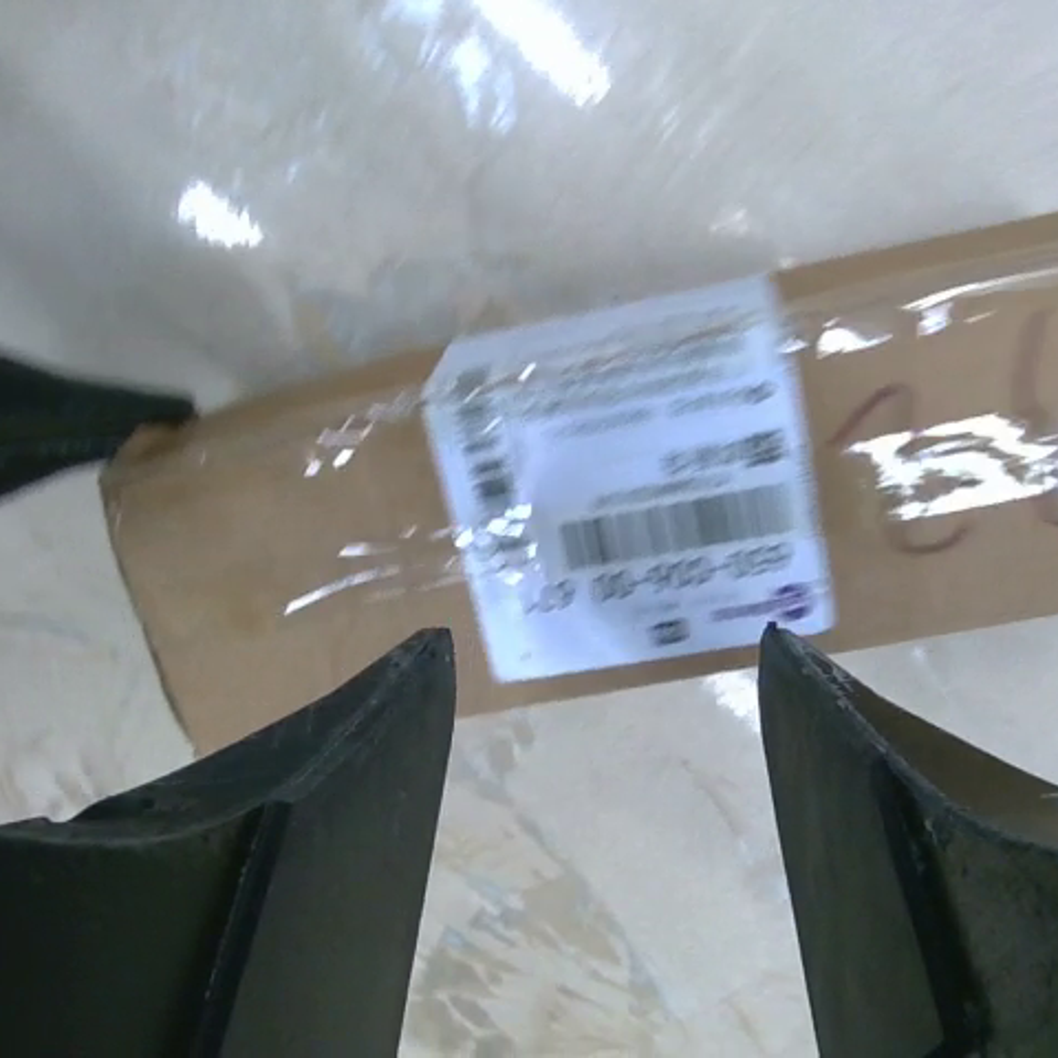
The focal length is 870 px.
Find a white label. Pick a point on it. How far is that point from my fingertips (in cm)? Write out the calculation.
Where the fingertips would meet: pixel (602, 647), depth ≈ 14.9 cm
White label: pixel (624, 461), depth ≈ 18.0 cm
Ahead = object depth - fingertip depth = 18.0 - 14.9 = 3.1 cm
Right of the fingertips ≈ 0.4 cm
Down from the fingertips ≈ -3.5 cm
Total distance = √(ahead² + right² + down²) = √(3.1² + 0.4² + (-3.5)²) = 4.7 cm
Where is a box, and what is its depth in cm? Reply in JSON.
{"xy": [997, 375], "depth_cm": 16.7}
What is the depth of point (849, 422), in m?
0.172
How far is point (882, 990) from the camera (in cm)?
8.1
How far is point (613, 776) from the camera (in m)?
0.284
